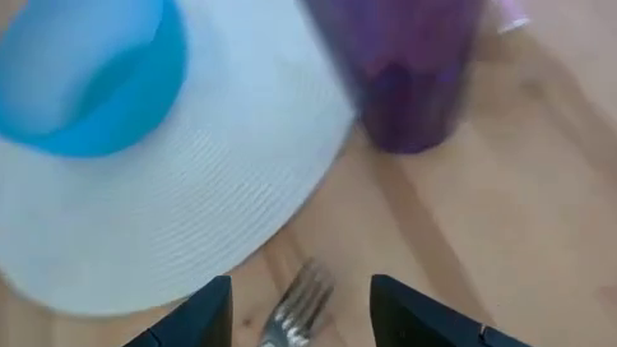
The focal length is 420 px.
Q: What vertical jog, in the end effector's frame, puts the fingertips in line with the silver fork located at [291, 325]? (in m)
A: down by 0.079 meters
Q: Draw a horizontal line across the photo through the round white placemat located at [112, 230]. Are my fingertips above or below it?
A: below
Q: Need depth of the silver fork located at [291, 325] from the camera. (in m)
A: 0.234 meters
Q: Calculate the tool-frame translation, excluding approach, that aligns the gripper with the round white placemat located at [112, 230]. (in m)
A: left by 0.128 meters, down by 0.055 meters
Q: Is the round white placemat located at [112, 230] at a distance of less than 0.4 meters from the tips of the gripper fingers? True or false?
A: true
